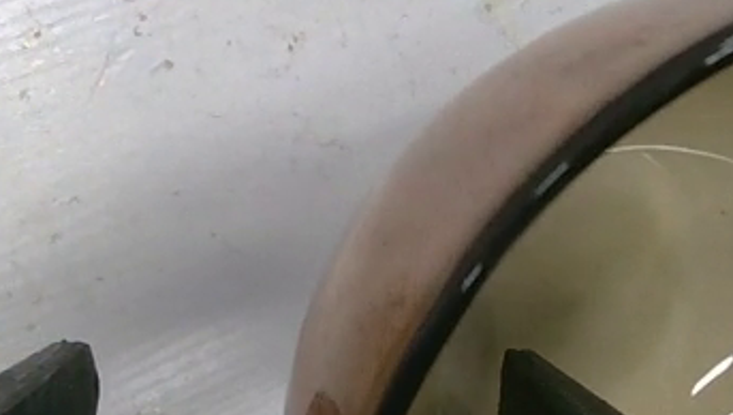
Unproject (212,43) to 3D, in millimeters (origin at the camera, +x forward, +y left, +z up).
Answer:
(238, 40, 42)

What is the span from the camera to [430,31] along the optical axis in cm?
25.4

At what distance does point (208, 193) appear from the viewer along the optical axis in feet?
0.796

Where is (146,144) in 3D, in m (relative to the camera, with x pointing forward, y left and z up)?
(0.237, 0.057, 0.016)

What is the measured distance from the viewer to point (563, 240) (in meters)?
0.156

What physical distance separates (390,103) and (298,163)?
0.098 feet

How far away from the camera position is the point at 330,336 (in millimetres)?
100

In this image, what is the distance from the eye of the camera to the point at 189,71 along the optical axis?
23.7 cm

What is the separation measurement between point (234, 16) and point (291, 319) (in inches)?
3.23

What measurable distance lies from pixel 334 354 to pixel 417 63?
16.7cm

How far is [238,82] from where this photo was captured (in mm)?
241

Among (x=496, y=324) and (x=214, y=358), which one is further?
(x=214, y=358)

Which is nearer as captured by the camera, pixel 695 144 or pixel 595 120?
pixel 595 120

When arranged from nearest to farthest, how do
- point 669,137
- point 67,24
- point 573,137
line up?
1. point 573,137
2. point 669,137
3. point 67,24

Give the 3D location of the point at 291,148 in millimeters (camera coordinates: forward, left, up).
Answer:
(247, 20, 15)

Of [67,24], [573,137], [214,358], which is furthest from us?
[214,358]

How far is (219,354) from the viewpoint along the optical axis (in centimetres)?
24.9

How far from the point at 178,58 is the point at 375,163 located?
5.9 centimetres

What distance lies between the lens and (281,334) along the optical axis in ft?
0.830

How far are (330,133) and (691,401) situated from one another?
0.389 ft

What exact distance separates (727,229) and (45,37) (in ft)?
0.530

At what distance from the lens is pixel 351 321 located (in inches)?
3.81

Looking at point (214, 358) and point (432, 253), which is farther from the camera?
point (214, 358)
